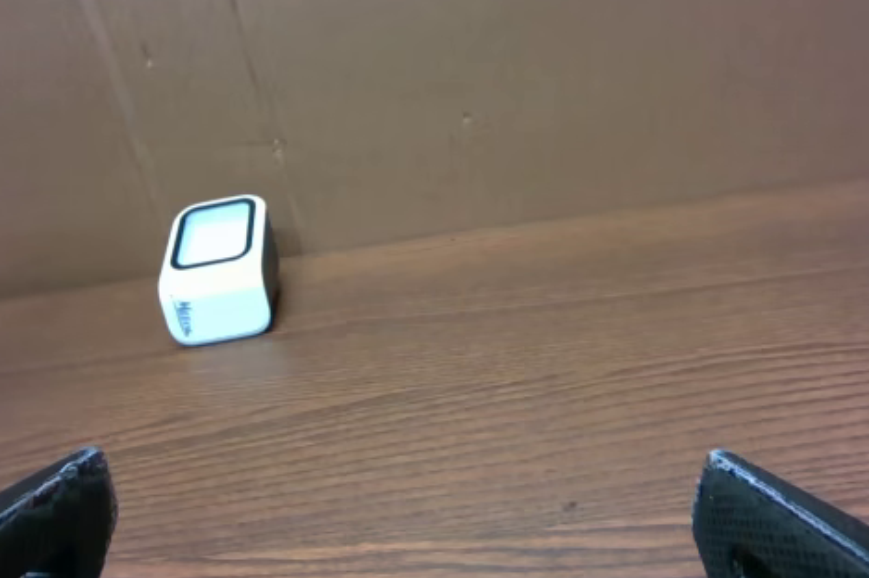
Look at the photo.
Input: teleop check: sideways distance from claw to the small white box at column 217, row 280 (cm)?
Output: 15.2 cm to the left
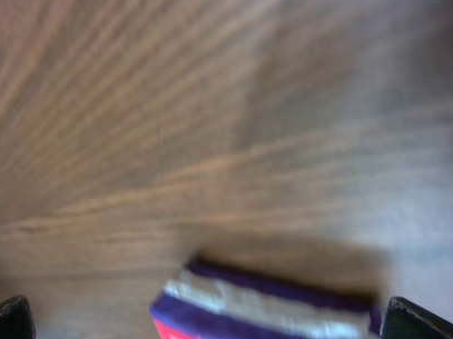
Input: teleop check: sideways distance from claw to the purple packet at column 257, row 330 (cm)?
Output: 2.8 cm to the right
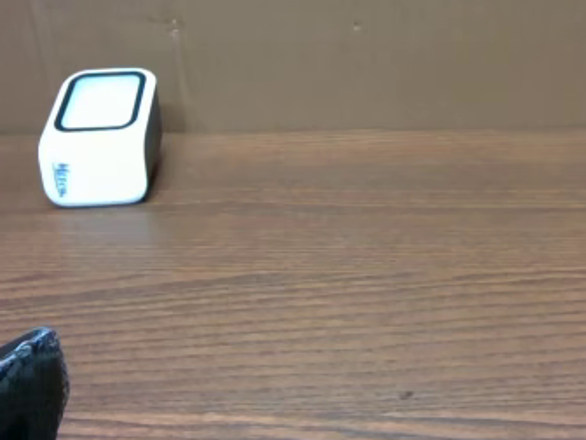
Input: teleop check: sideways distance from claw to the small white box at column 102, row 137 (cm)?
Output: 20.3 cm to the left
